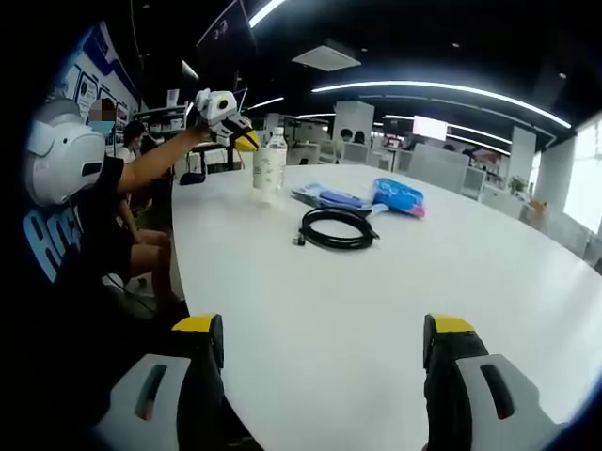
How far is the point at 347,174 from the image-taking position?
87.5cm

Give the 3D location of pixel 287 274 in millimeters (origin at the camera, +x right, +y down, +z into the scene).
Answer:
(-35, 53, 225)

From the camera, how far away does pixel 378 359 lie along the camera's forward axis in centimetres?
13.2

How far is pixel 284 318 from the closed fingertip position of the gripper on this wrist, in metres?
0.063

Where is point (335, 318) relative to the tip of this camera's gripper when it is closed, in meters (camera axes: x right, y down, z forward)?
(0.005, 0.028, 0.045)

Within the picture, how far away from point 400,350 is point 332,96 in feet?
18.486

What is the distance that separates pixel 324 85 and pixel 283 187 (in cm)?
482.5

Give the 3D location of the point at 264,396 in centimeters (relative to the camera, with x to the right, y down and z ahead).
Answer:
(-3.6, 11.5, 9.8)

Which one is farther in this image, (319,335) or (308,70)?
(308,70)

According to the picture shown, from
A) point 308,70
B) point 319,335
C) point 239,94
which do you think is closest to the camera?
point 319,335

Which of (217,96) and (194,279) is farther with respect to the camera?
(217,96)

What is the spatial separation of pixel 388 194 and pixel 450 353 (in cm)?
41.8

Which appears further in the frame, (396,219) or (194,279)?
(396,219)

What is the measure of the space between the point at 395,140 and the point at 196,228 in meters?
4.028

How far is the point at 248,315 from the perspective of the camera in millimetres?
165

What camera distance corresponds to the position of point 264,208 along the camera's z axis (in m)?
0.407

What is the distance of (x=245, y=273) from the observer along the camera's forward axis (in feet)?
0.715

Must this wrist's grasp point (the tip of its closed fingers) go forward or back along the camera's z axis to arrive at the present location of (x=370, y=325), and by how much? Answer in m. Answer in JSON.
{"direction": "forward", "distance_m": 0.038}

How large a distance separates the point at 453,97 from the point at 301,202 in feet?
16.759

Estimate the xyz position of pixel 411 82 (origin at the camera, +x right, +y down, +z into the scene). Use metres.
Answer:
(1.882, -2.940, 2.863)

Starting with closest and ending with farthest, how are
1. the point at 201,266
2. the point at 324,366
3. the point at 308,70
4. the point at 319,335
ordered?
the point at 324,366, the point at 319,335, the point at 201,266, the point at 308,70

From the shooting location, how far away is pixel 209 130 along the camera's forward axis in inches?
14.39

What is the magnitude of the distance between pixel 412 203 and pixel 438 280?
0.253m

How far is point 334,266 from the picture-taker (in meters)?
0.249

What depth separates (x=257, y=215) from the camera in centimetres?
36.9

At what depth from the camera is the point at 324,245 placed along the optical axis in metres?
0.291

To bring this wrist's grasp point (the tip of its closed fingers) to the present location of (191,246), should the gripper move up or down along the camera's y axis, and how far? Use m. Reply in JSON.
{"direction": "up", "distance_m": 0.029}
